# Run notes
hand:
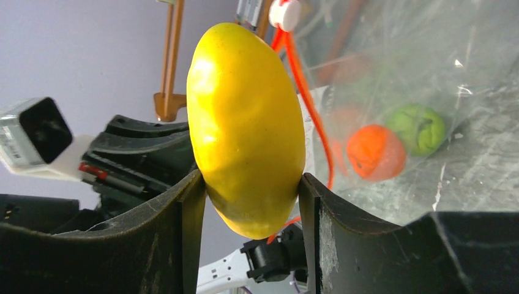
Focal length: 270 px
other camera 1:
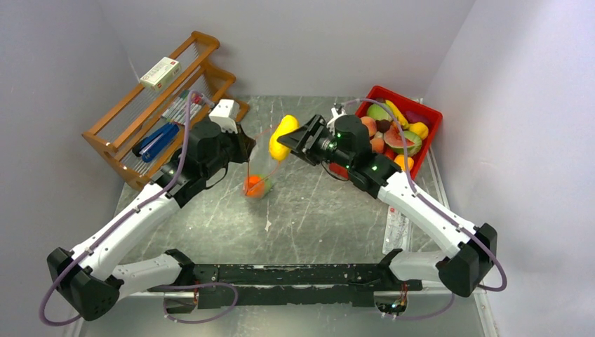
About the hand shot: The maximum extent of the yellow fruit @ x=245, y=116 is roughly 10.6 cm.
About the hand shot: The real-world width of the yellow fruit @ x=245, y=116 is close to 4.8 cm.
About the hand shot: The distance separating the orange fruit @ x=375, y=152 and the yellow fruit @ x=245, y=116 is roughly 25.7 cm.
